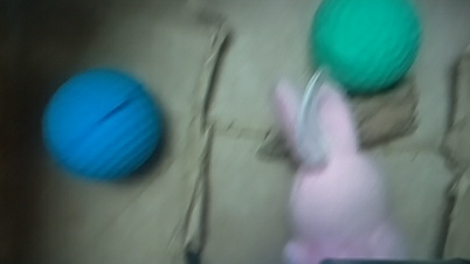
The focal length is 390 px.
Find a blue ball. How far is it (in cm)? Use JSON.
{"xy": [102, 124], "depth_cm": 13.3}
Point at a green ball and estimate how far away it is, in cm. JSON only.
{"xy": [366, 34], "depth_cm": 12.7}
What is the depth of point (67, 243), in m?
0.17
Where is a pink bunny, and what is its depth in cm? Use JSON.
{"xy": [338, 194], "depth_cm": 13.2}
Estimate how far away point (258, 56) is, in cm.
16.1
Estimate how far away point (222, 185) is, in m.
0.16
